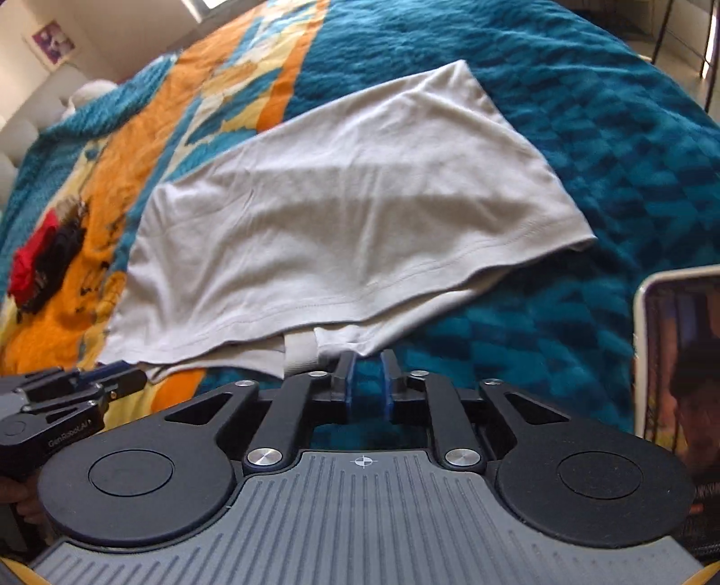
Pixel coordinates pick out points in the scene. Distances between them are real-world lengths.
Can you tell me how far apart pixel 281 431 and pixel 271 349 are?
5.63 inches

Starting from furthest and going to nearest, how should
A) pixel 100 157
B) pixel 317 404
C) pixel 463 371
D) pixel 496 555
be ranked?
pixel 100 157
pixel 463 371
pixel 317 404
pixel 496 555

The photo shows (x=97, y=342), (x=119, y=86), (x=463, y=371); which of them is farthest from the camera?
(x=119, y=86)

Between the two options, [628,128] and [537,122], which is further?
[537,122]

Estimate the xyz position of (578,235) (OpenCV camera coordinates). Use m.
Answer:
(0.115, -0.026, 0.156)

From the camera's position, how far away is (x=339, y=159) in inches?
10.82

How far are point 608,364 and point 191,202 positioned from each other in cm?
41.6

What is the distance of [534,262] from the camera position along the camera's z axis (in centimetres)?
16.8

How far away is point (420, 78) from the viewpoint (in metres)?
0.29

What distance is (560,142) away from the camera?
19.9 centimetres

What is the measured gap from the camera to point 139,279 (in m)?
0.32

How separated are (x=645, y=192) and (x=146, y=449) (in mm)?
250

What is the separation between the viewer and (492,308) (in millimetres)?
167

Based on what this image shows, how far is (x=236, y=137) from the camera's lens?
0.39 metres

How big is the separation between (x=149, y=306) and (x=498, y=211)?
327 mm

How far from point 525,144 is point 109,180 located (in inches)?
35.64

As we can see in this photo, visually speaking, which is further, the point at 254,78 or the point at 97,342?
the point at 254,78

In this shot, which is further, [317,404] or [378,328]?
[378,328]

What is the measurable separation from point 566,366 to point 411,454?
11.0 cm

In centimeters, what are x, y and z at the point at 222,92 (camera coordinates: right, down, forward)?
(-27.3, -35.9, 51.6)

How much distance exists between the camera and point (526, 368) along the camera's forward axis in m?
0.14

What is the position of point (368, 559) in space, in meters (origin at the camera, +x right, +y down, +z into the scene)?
(0.000, 0.038, 0.035)

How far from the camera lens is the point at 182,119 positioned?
1.801 feet
